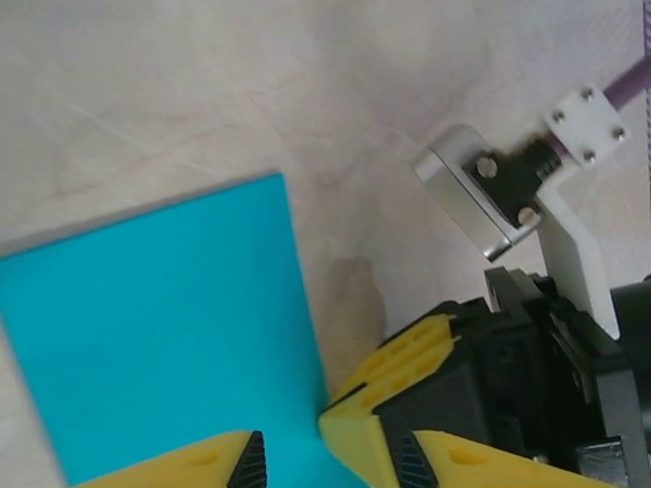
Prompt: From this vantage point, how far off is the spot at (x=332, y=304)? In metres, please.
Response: 0.203 m.

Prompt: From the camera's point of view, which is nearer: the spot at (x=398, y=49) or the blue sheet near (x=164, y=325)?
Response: The blue sheet near (x=164, y=325).

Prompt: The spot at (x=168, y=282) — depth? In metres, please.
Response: 0.153 m.

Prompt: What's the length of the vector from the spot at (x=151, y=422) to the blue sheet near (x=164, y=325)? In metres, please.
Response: 0.028 m.

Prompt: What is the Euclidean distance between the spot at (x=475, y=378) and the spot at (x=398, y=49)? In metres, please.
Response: 0.145 m.

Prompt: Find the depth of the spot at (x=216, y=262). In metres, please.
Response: 0.165 m.

